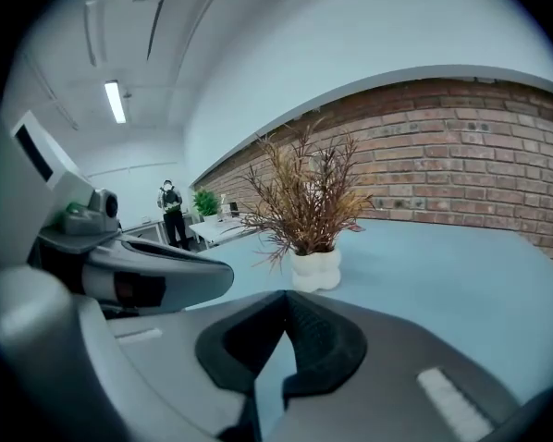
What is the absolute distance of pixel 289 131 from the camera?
85.9 cm

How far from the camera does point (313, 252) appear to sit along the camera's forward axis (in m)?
0.213

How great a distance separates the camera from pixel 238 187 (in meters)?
1.528

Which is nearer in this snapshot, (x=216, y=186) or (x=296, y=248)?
(x=296, y=248)

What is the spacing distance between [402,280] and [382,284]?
45 mm

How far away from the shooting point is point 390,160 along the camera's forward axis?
492mm

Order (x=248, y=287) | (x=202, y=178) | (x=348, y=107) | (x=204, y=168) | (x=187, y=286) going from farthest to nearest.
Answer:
(x=202, y=178), (x=204, y=168), (x=348, y=107), (x=248, y=287), (x=187, y=286)

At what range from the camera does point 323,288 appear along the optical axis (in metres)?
0.229

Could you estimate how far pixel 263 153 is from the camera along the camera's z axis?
1098 millimetres

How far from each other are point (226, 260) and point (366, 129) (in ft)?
2.730

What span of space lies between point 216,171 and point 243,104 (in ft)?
3.703

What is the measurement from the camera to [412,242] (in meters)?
0.309

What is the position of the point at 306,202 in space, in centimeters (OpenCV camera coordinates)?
(3.9, -2.3, 17.6)

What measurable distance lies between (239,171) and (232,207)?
1.366ft

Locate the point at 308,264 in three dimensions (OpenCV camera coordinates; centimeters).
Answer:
(5.1, 7.1, 21.4)

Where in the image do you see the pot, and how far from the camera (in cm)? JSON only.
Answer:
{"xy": [316, 267], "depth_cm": 21.5}

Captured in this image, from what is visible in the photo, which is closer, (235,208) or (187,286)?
(187,286)

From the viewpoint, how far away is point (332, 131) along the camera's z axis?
66.1 cm
